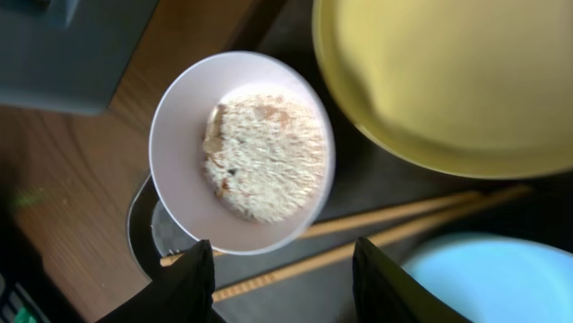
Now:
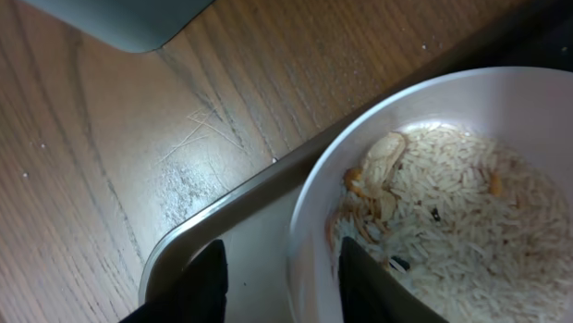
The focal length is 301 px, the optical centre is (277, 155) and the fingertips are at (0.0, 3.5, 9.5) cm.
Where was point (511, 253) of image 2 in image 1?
[280, 146]
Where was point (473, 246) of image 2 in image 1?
[261, 149]
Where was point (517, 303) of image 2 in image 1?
[293, 172]
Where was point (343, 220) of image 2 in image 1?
[205, 161]
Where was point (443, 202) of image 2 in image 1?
[242, 132]
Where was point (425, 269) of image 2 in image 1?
[242, 171]
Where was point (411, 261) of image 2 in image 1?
[235, 169]
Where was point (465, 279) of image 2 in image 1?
[261, 168]
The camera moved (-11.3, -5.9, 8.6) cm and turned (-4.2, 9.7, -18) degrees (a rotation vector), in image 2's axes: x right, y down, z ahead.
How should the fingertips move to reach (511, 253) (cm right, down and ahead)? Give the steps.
Same point in image 1: (280, 146)
Lens distortion: small
Corrected for the turn = (280, 146) rotated by (4.2, -9.7, 18) degrees = (236, 117)
Parallax in x = 236 − 511 = -275 px
Pixels from centre = 236 − 277 = -41 px
Depth = (focal length × move right − pixels from centre × move ahead) / parallax = (301 × (-11.3) − (-41) × 8.6) / (-275) = (-3401.3 − (-352.6)) / (-275) = -3048.7 / (-275) = 11.1 cm
Right of the camera ≈ 8.8 cm
Down from the camera ≈ 3.7 cm
From the fingertips = (right, down, depth) − fingertips = (8.8, 3.7, 11.1) − (0.0, 3.5, 9.5) = (8.8, 0.2, 1.6) cm
Between the fingers? no
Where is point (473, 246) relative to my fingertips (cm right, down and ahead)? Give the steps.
Same point in image 1: (261, 149)
Lens distortion: small
Corrected for the turn = (261, 149) rotated by (4.2, -9.7, 18) degrees = (216, 114)
Parallax in x = 216 − 473 = -257 px
Pixels from centre = 216 − 277 = -61 px
Depth = (focal length × move right − pixels from centre × move ahead) / parallax = (301 × (-11.3) − (-61) × 8.6) / (-257) = (-3401.3 − (-524.6)) / (-257) = -2876.7 / (-257) = 11.2 cm
Right of the camera = (x − centre x) × depth / focal length = (473 − 277) × 11.2 / 301 = 7.3 cm
Down from the camera = (y − centre y) × depth / focal length = (246 − 155) × 11.2 / 301 = 3.4 cm
From the fingertips = (right, down, depth) − fingertips = (7.3, 3.4, 11.2) − (0.0, 3.5, 9.5) = (7.3, -0.1, 1.7) cm
Between the fingers? no
